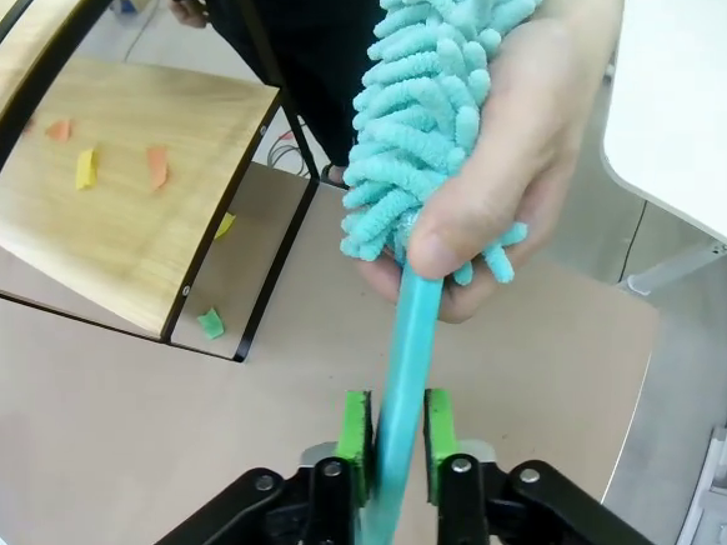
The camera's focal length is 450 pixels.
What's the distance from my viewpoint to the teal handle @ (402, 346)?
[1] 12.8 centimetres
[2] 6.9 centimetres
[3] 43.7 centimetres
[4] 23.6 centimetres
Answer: 1
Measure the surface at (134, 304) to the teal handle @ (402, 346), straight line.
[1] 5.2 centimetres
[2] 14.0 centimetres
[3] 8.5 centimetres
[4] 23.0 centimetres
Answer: 4
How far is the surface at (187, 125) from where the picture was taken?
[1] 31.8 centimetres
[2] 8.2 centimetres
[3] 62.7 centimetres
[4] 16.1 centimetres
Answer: 1
